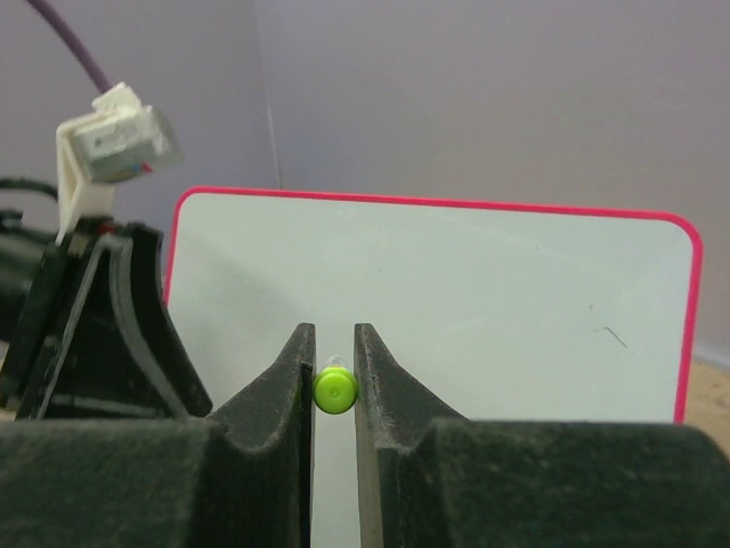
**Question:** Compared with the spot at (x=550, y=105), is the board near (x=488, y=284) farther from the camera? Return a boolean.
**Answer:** False

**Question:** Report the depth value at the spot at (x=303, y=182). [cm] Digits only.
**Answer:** 96.1

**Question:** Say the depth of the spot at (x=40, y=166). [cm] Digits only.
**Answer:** 65.7

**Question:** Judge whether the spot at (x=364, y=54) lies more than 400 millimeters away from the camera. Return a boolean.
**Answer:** True

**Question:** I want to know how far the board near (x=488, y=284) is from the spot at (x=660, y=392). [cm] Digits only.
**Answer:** 13.0

